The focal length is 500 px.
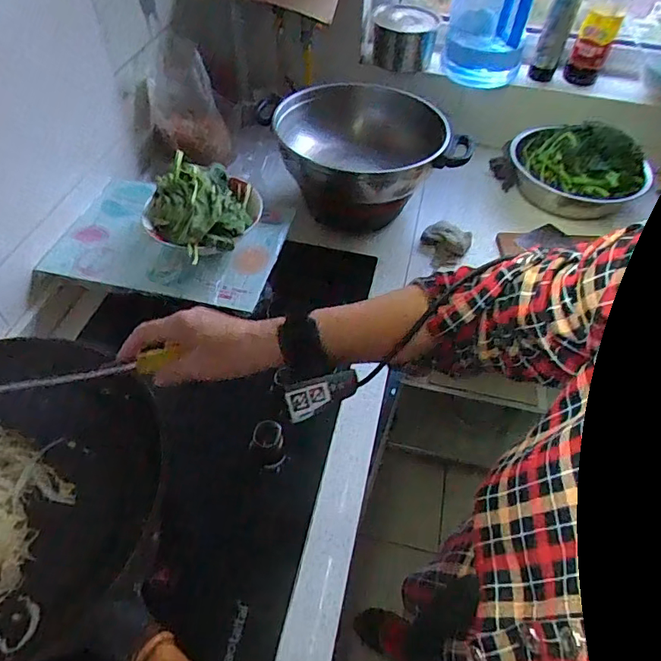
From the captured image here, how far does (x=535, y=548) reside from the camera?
0.981 feet

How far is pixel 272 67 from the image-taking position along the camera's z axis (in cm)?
124.3

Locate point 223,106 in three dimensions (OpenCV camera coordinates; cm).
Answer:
(-24.2, -50.6, 113.1)

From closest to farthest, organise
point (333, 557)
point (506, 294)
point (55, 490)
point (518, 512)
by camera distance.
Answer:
1. point (518, 512)
2. point (506, 294)
3. point (55, 490)
4. point (333, 557)

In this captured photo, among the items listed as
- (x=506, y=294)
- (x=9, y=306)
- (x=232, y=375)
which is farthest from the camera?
(x=9, y=306)

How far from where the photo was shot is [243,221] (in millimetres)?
744

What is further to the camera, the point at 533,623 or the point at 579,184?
the point at 579,184

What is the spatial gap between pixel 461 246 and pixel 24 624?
0.852 metres

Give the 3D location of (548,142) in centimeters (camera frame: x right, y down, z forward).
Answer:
(46.1, -39.8, 105.4)

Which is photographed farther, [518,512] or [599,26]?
[599,26]

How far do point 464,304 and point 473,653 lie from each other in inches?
9.63

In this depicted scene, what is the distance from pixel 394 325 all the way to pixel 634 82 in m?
1.057

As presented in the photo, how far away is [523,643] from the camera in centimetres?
28.9

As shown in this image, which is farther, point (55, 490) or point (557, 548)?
point (55, 490)

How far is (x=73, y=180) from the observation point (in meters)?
0.843

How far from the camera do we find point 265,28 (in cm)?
110.9

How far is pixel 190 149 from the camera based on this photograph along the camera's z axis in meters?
1.033

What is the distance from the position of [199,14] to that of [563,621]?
4.134ft

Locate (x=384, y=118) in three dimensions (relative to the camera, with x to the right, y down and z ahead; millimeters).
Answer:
(109, -430, 1013)

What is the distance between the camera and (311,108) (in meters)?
0.986

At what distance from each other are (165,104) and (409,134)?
1.594 ft

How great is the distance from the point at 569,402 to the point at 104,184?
0.862m

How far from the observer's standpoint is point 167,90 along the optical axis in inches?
37.46
